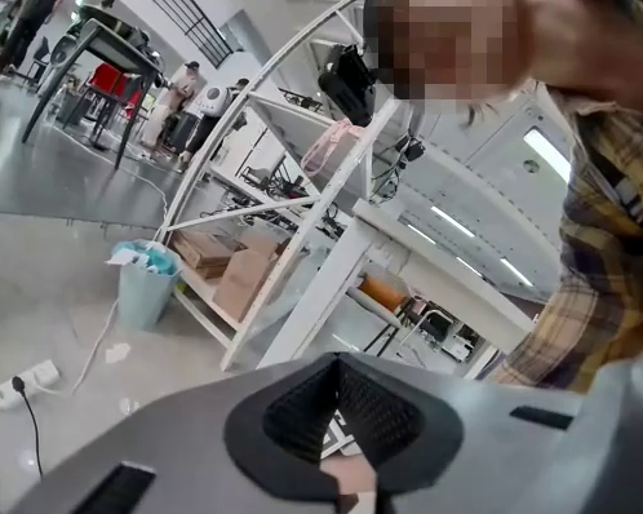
Say the depth of pixel (453, 341).
A) 5.67 meters
B) 10.30 meters
C) 3.12 meters
D) 1.71 meters
Answer: C
Quick one: depth of pixel (376, 273)?
A) 1.57 meters
B) 3.39 meters
C) 7.35 meters
D) 15.92 meters
Answer: A
How far from the camera would you say pixel (265, 160) is?
A) 1.30 meters
B) 3.76 meters
C) 2.21 meters
D) 0.76 meters
Answer: B
What is the Euclidean distance between pixel (265, 160) and pixel (376, 273)?
A) 3.47 meters
B) 5.40 meters
Answer: A
